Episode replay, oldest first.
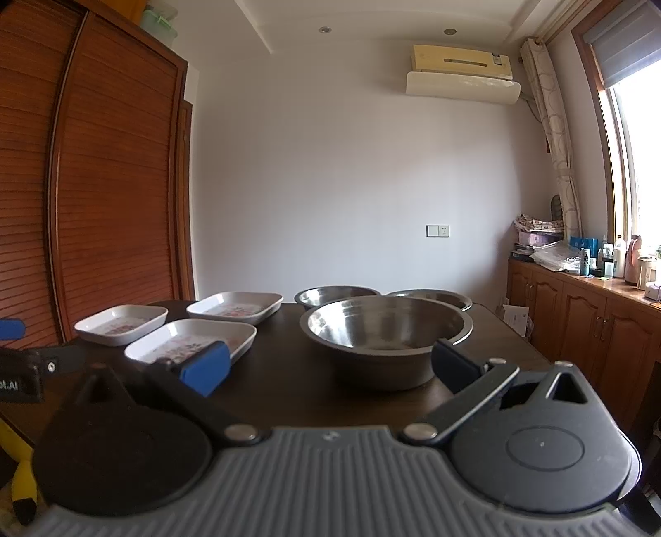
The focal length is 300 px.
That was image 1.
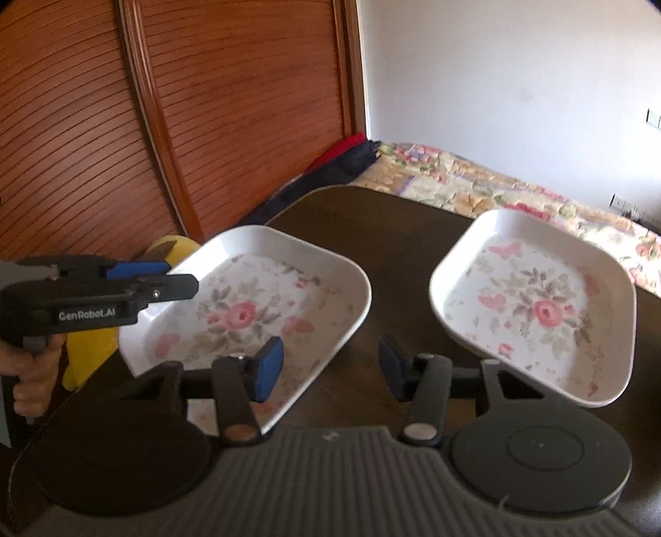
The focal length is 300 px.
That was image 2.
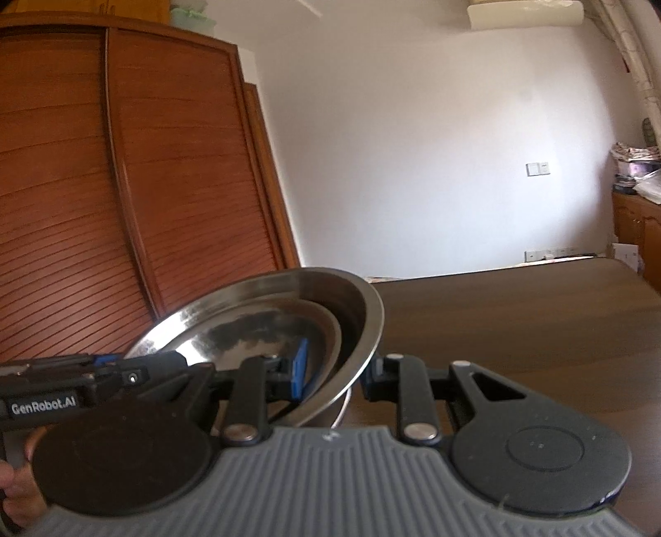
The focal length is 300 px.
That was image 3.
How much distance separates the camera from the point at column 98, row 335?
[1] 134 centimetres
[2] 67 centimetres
2
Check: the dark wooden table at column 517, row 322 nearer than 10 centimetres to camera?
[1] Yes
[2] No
2
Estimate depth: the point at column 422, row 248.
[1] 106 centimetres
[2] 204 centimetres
2
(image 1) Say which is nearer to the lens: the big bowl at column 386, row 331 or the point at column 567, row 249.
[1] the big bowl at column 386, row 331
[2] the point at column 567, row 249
1
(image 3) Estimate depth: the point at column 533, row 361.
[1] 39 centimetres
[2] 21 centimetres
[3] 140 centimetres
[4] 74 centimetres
2
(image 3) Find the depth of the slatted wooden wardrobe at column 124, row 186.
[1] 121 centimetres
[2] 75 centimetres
2
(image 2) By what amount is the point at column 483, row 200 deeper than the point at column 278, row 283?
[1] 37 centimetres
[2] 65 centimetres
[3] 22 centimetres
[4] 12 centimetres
2
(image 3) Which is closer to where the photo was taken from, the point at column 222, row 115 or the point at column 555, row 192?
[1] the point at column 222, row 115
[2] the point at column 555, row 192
1
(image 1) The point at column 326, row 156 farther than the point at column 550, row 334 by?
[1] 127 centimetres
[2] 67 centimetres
2
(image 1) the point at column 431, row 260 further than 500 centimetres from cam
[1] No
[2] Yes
1
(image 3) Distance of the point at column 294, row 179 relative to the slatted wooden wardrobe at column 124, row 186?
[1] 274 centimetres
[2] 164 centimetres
2
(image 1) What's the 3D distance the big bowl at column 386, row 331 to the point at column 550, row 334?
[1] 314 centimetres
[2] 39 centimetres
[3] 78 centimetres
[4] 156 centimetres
4
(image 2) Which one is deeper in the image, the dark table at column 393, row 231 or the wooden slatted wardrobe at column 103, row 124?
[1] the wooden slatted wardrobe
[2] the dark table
1
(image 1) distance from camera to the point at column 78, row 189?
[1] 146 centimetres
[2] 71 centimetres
2
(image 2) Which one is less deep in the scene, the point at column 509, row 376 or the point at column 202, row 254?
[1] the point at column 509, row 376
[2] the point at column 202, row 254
1
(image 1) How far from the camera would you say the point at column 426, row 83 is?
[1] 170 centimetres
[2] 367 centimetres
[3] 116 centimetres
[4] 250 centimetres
1
